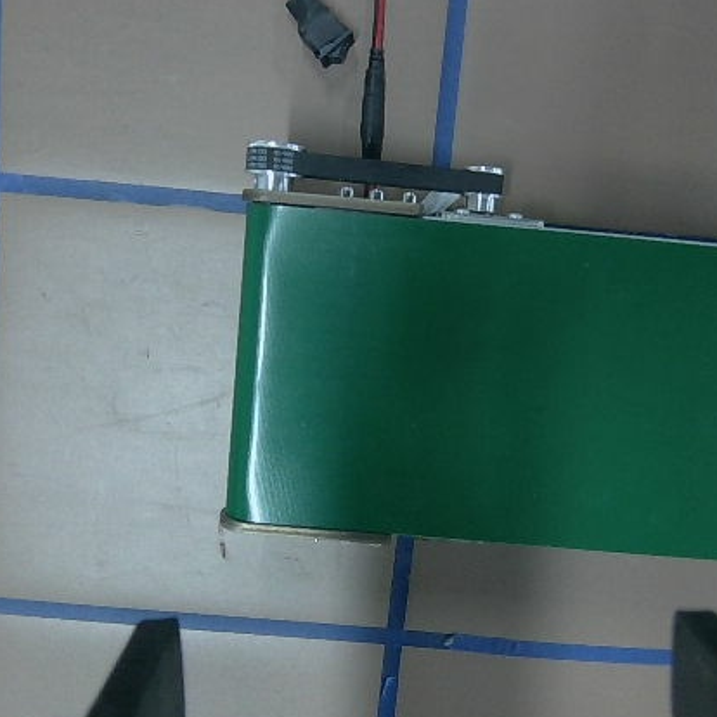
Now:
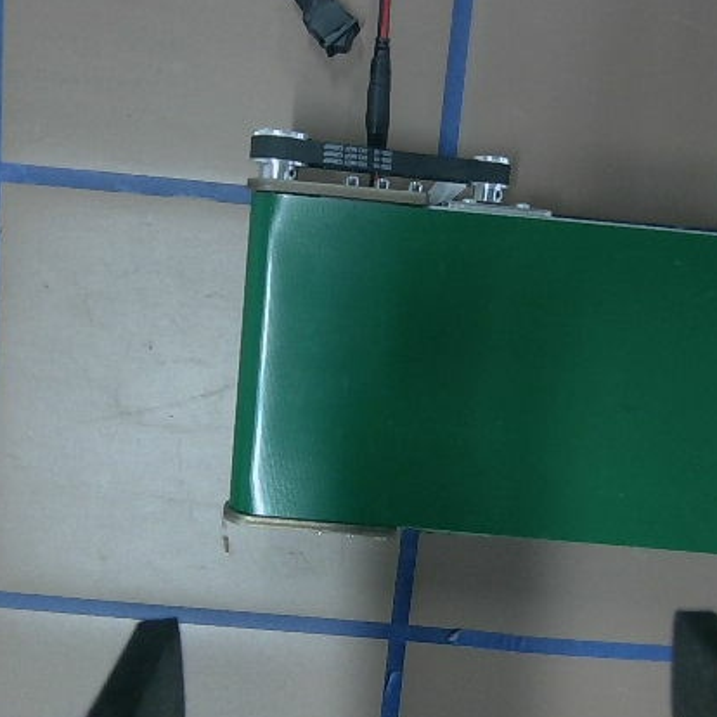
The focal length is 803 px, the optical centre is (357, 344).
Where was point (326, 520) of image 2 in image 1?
[322, 527]
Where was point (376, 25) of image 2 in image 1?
[371, 36]
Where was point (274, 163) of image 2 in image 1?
[269, 175]
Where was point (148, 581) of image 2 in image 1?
[145, 587]
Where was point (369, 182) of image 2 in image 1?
[364, 193]
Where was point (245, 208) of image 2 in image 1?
[240, 218]
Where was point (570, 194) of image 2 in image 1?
[563, 204]
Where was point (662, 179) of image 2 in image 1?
[654, 188]
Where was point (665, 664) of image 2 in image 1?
[661, 667]
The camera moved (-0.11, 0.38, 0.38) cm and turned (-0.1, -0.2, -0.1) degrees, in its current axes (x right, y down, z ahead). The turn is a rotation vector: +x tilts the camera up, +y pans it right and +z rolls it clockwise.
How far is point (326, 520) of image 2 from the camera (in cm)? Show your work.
Same point in image 1: (322, 527)
Lens distortion: small
With the camera's turn undone = (322, 527) rotated by (0.1, 0.2, 0.1) degrees = (325, 525)
Disparity in y = 525 - 520 = 5 px, too small to triangulate
Depth ≈ 37.5 cm
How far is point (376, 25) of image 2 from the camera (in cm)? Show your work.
Same point in image 1: (371, 36)
Lens distortion: small
With the camera's turn undone = (371, 36) rotated by (0.1, 0.2, 0.1) degrees = (374, 34)
Disparity in y = 34 - 25 = 9 px, too small to triangulate
Depth ≈ 41.3 cm
